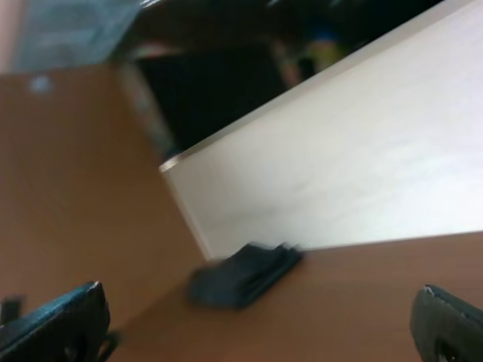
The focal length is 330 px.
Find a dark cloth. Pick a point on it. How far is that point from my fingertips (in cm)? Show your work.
Where the fingertips would meet: pixel (259, 299), depth ≈ 9.5 cm
Dark cloth: pixel (227, 286), depth ≈ 75.8 cm
Ahead = object depth − fingertip depth = 75.8 − 9.5 = 66.3 cm
Right of the fingertips ≈ -7.4 cm
Down from the fingertips ≈ 21.2 cm
Total distance = √(ahead² + right² + down²) = √(66.3² + (-7.4)² + 21.2²) = 70.0 cm
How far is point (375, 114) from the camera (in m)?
0.623
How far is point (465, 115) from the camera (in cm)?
53.2
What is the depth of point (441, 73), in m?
0.532
